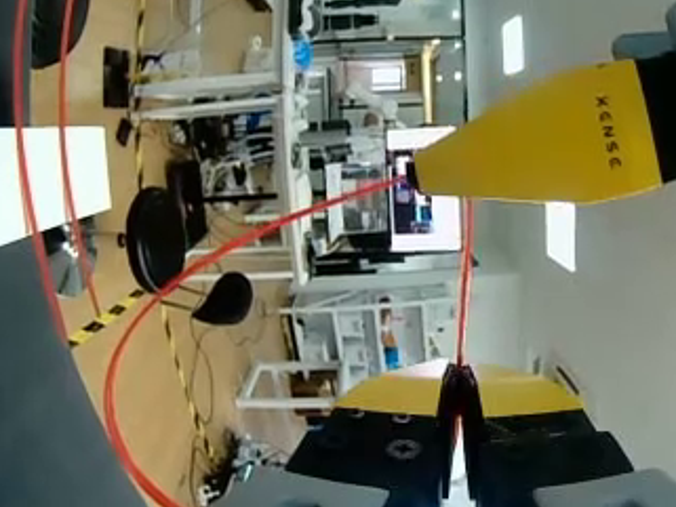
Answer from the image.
The range from the camera to the point at (542, 30) is 3.3 m.
From the camera's viewpoint, the farther of the point at (356, 280) and the point at (213, 335) is the point at (356, 280).
From the viewpoint of this photo, the point at (106, 217) is 1.6 m away.
The point at (356, 280) and the point at (213, 335) sit about 2.6 m from each other.
